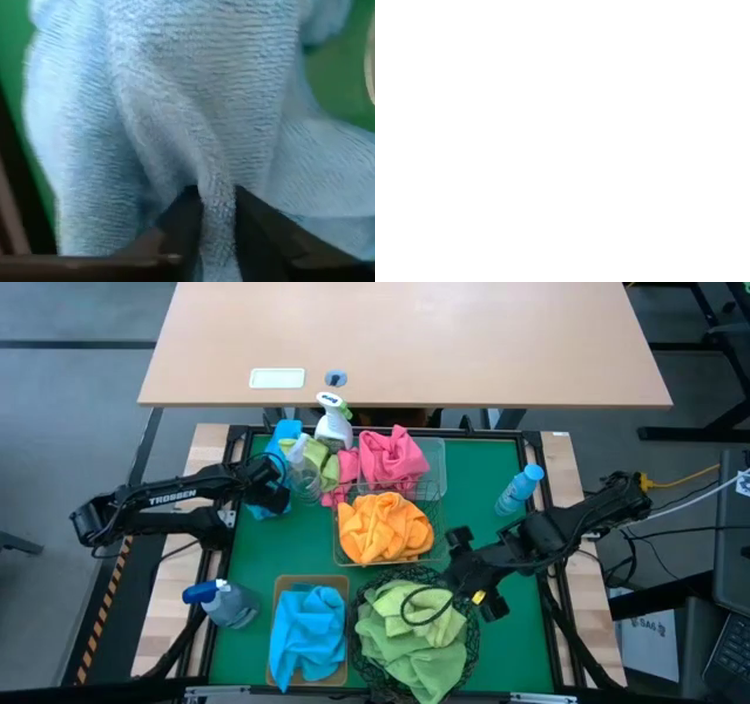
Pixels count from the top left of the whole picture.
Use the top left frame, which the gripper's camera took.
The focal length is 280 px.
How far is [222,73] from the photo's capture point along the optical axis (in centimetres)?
9.6

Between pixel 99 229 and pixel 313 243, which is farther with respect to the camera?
pixel 99 229

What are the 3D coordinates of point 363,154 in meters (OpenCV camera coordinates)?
(0.070, 0.005, 0.113)

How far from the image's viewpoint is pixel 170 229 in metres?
0.068

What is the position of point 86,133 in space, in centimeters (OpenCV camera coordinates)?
(-3.4, -0.2, 9.5)

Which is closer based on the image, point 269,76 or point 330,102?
point 269,76

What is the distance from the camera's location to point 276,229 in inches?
2.68

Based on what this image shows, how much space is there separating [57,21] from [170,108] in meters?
0.055

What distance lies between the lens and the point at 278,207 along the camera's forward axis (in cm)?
11.0

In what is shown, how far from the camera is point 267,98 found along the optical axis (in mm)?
99

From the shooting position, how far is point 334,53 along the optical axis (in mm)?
129

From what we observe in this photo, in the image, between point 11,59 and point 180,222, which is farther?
point 11,59

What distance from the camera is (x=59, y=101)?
98 mm

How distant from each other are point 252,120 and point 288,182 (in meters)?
0.031

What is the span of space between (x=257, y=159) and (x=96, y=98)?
59 mm

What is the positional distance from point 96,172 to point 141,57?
4.1cm

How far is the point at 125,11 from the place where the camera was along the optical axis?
3.60 inches
